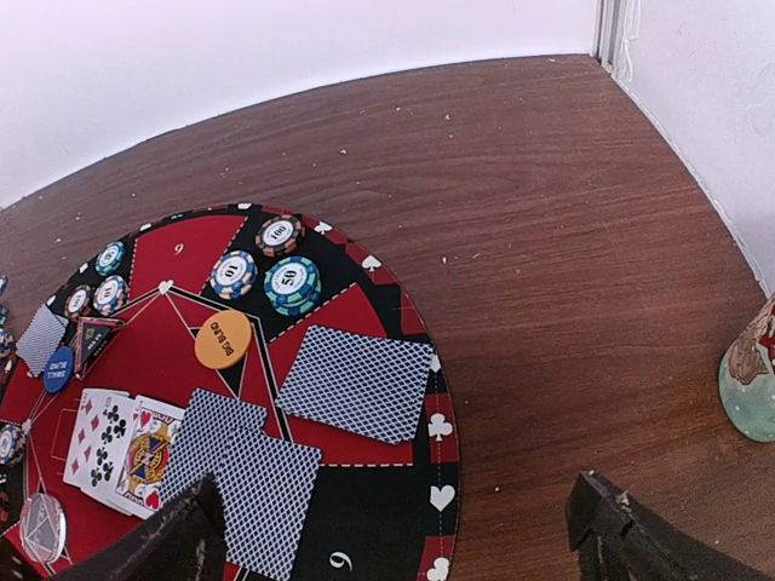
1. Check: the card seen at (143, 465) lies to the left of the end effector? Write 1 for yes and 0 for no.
1
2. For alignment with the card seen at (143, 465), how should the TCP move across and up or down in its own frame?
To center the card seen at (143, 465) on the tool axis, the gripper moves 176 millimetres left and 119 millimetres down.
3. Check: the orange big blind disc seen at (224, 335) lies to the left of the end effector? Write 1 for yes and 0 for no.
1
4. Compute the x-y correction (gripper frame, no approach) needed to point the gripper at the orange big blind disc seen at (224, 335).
The gripper should go 126 millimetres left and 59 millimetres down.
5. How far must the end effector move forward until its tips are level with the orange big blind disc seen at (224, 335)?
Roughly 182 millimetres ahead of the tips.
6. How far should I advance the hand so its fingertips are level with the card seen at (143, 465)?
The card seen at (143, 465) is 99 millimetres ahead.
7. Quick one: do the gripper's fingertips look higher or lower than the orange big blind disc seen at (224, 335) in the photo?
In the photo, the gripper's fingertips appear lower than the orange big blind disc seen at (224, 335).
